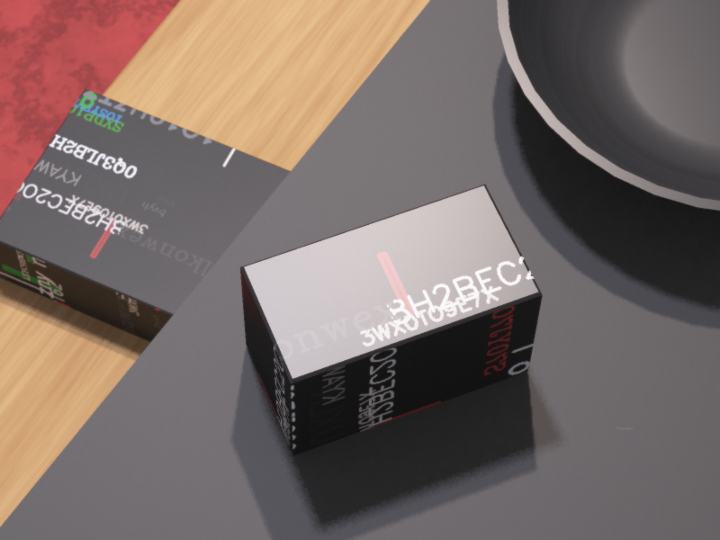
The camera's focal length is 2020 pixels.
Kindly provide the distance between the box @ (390, 318) and the point at (678, 274). Roughly is fine. Tell me briefly.
Answer: Somewhere around 4 inches.
What's the spatial distance between the point at (15, 183) and the point at (130, 189)? Roughly is fine. Tell me briefly.
Answer: 42 inches or so.
delta depth the point at (15, 183) vs the point at (678, 274)? Roughly is fine. Tell me briefly.
Answer: 56 inches farther.
Looking at this photo, what's the depth of the box @ (390, 318)? Roughly is fine. Tell me briefly.
Answer: It's roughly 19 inches from the lens.
the depth at the point at (0, 210)? Roughly is fine. Tell me briefly.
Answer: It's 77 inches away.
how far past the point at (546, 159) is the point at (43, 215), depth-wise
Roughly is fine. Tell me briefly.
Answer: Roughly 14 inches.
What's the distance to the point at (130, 189) from the camera position? Roughly is fine. Tell me briefly.
Answer: It's about 36 inches away.
Give me the range from the camera to the point at (111, 117). Roughly is fine. Tell me briefly.
Answer: The point at (111, 117) sits about 37 inches away.
